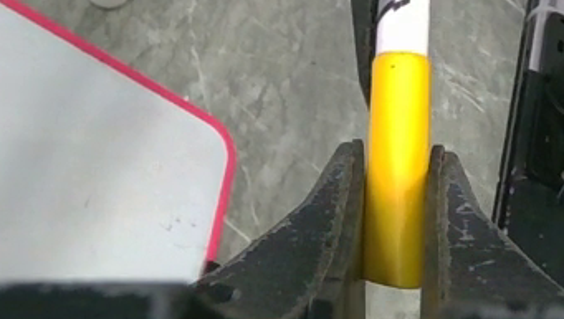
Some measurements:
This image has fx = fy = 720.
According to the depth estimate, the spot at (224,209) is 0.484 meters from the camera.
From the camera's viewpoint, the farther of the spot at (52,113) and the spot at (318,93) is the spot at (318,93).
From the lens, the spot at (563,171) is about 0.577 meters away.
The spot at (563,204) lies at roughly 0.570 meters from the camera.
